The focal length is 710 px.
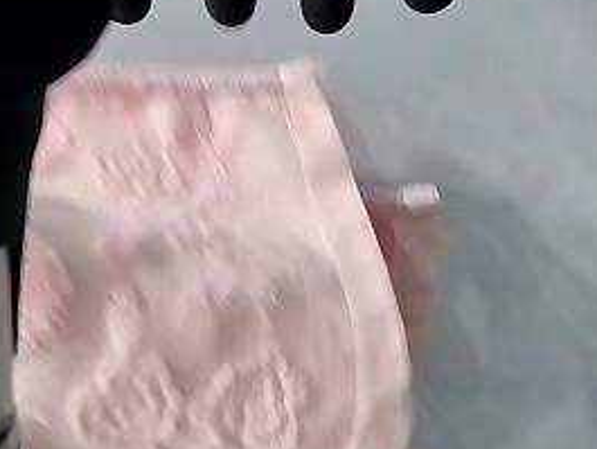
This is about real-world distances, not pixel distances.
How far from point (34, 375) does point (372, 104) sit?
6.59 inches

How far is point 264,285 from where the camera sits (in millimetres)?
281

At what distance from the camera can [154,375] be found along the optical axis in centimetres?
26.9

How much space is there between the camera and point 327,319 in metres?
0.288

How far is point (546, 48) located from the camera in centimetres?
31.1

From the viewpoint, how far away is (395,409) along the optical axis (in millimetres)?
298

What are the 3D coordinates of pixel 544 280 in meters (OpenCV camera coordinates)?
(0.109, 0.025, 0.321)

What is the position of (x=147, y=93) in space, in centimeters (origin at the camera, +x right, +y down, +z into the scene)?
(-5.6, -4.9, 26.1)

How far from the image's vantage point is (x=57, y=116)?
25.2 centimetres

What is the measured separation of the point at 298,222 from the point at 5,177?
0.218 metres

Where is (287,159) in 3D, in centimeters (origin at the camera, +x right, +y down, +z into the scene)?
(-0.5, -2.6, 27.8)

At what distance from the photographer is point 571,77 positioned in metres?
0.316

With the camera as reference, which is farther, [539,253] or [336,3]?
[539,253]

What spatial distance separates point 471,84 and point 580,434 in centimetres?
16.8

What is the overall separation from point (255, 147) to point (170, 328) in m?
0.077

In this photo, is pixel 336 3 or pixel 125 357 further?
pixel 125 357

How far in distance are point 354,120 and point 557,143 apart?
9.6 cm

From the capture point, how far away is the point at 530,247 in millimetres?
317

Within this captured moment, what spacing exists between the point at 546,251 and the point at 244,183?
14.1cm

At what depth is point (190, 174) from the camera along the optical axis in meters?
0.267
